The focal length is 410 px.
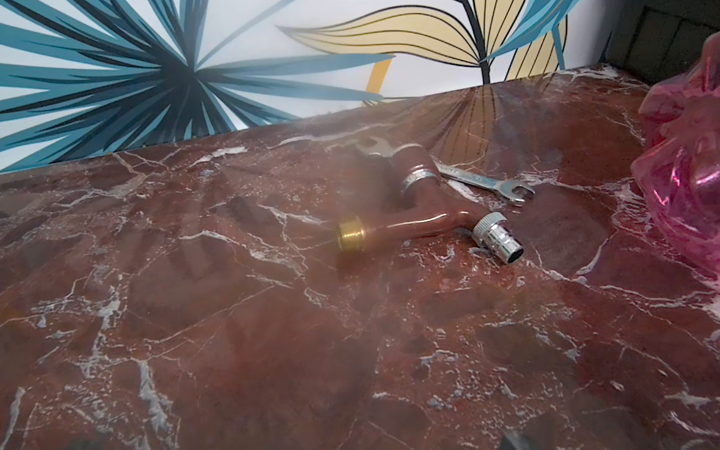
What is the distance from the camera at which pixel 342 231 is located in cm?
27.3

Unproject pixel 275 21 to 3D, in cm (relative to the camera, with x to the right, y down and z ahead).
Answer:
(-8.7, -19.2, 40.2)

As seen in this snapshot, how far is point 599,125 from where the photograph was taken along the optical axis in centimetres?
43.4

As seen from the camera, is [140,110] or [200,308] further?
[140,110]

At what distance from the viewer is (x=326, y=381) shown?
21.8cm

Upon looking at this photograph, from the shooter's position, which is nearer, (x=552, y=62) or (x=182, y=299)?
(x=182, y=299)

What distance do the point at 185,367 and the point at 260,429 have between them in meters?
0.055

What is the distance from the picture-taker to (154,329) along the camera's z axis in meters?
0.232

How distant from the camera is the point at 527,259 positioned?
294 millimetres

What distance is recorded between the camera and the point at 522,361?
23.7 centimetres

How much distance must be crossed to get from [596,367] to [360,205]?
17.5 cm

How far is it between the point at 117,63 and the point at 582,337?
423mm

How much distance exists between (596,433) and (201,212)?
0.901 ft

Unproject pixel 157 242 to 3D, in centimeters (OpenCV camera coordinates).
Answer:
(-15.1, 1.2, 28.6)

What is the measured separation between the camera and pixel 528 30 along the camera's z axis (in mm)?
528

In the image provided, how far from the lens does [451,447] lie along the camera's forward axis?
7.88 inches

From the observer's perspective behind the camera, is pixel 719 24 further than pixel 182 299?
Yes

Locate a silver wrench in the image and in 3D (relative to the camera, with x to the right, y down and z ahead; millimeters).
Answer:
[480, 178], at (95, -36, 354)
